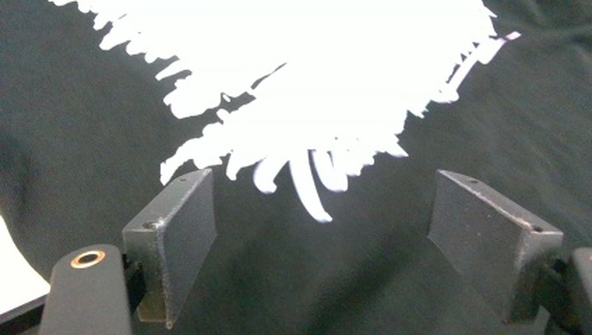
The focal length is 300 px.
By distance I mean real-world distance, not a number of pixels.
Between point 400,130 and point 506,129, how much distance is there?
0.063 m

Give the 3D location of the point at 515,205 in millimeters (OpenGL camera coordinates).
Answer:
(54, -9, -74)

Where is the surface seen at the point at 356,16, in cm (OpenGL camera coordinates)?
(3.8, 9.6, -19.1)

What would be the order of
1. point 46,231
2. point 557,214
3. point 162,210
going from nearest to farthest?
point 162,210 < point 46,231 < point 557,214

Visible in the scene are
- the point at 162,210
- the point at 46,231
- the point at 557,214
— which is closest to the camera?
the point at 162,210

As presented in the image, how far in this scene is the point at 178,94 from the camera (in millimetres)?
155

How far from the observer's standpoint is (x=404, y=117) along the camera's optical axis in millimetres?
161

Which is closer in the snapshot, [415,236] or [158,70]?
[415,236]

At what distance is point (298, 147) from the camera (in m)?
0.147

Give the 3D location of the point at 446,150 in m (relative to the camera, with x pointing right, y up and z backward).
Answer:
(0.078, 0.009, -0.157)

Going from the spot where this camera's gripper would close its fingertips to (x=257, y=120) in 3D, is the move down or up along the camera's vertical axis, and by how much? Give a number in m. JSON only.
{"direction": "up", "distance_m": 0.031}

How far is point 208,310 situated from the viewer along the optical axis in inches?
4.52

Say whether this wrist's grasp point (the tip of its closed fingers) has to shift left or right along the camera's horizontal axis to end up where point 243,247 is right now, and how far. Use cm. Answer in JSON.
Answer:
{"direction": "left", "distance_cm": 3.1}

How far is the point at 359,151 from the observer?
14.9cm

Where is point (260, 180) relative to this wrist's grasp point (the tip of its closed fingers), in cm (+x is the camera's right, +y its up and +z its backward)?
(-2.6, 0.2, -2.5)

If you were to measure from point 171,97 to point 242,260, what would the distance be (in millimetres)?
90

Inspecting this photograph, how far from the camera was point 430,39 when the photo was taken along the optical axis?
18.7 centimetres

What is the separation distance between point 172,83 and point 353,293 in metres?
0.134

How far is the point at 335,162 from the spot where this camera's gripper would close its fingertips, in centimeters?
3.4

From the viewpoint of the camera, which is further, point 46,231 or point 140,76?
point 140,76

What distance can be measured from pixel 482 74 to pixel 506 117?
3.2 centimetres

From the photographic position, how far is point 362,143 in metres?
0.151

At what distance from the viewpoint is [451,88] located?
0.174 meters

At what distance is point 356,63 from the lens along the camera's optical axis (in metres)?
0.173

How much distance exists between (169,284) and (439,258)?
0.111 meters
